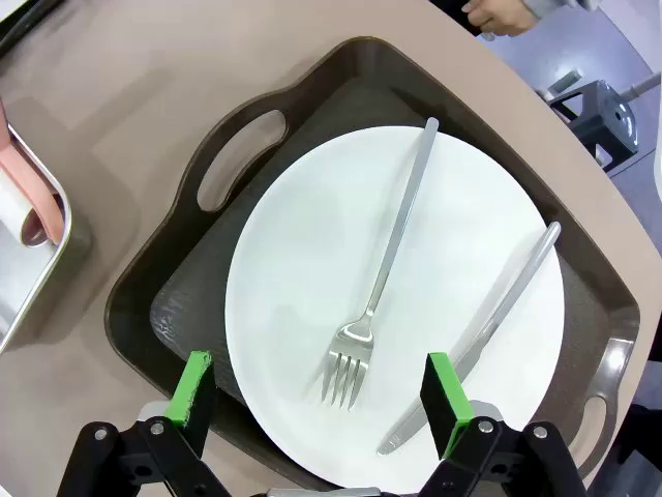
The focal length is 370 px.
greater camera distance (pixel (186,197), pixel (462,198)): Pixel (462,198).
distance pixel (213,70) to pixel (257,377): 22.3 centimeters.
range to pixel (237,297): 21.7 centimeters.
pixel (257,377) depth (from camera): 21.5 centimeters.
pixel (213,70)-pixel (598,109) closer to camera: Pixel (213,70).
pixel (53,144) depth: 22.1 centimeters.
